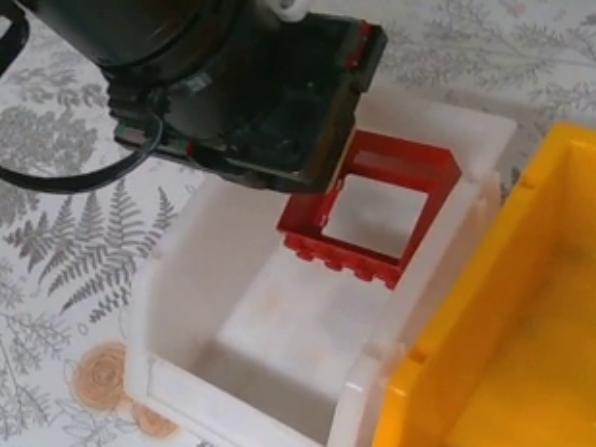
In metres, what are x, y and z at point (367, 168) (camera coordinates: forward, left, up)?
(0.350, -0.030, 0.025)

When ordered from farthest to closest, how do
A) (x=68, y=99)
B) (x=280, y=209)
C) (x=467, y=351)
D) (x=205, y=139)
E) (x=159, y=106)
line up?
1. (x=68, y=99)
2. (x=280, y=209)
3. (x=467, y=351)
4. (x=205, y=139)
5. (x=159, y=106)

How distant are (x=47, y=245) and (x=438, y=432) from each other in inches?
10.54

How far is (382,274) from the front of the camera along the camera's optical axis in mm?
353

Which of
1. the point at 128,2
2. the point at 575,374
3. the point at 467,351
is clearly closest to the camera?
the point at 128,2

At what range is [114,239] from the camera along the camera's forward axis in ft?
1.501

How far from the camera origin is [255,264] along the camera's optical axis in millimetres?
414

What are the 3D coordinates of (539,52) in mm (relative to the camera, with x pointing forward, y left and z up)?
(471, -139, 100)

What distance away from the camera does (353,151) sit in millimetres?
352

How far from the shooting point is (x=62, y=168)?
504mm

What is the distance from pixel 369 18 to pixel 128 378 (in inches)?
11.68

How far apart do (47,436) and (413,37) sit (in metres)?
0.331

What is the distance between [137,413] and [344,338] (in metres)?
0.115

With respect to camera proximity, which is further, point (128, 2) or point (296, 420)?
point (296, 420)

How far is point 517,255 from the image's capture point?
33.5 centimetres

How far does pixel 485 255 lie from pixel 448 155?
0.048m

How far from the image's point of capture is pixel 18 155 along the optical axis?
0.522m

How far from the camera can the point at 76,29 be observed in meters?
0.215

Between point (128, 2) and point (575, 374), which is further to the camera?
point (575, 374)

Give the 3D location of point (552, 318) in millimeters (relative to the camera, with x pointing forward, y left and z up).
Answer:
(372, -117, -45)

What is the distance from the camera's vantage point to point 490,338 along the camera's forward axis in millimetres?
347

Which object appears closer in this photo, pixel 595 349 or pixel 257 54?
pixel 257 54

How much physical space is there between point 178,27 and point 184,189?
249 millimetres
